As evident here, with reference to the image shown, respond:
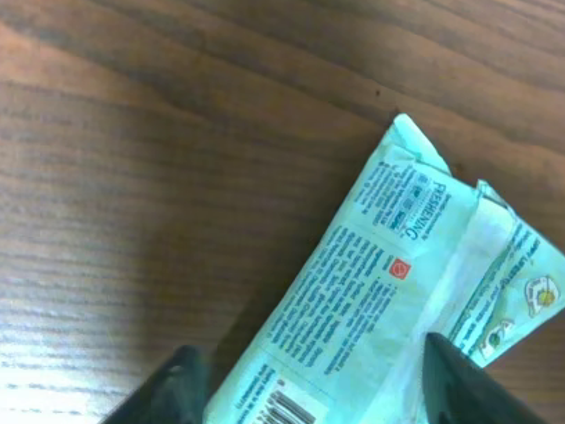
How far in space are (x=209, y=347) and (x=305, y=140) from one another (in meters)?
0.073

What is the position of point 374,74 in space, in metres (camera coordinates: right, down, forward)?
(0.034, -0.050, 0.163)

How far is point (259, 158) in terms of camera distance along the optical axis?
0.147 meters

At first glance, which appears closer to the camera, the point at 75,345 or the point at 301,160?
the point at 75,345

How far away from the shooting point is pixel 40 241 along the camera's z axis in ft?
0.417

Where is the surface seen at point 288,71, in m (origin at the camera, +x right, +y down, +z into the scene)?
(0.002, -0.048, 0.153)

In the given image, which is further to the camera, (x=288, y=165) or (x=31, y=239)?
(x=288, y=165)

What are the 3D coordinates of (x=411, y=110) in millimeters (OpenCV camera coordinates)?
(48, -38, 165)

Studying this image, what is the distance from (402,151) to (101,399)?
0.382ft

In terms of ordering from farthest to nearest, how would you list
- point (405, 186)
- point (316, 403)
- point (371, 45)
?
point (371, 45) > point (405, 186) > point (316, 403)

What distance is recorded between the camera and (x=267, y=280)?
0.471 feet

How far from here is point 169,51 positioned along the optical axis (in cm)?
14.3

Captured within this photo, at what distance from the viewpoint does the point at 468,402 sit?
65mm

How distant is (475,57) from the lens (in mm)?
176

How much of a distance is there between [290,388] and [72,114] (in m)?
0.099

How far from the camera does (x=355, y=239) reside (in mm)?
134

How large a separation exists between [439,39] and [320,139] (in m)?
0.067

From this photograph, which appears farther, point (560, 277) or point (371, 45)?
point (371, 45)

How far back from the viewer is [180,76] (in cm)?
14.3

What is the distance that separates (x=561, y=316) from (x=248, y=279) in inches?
5.11

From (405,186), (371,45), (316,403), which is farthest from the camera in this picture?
(371,45)

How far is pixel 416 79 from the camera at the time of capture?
0.549ft

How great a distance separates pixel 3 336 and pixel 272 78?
110 millimetres
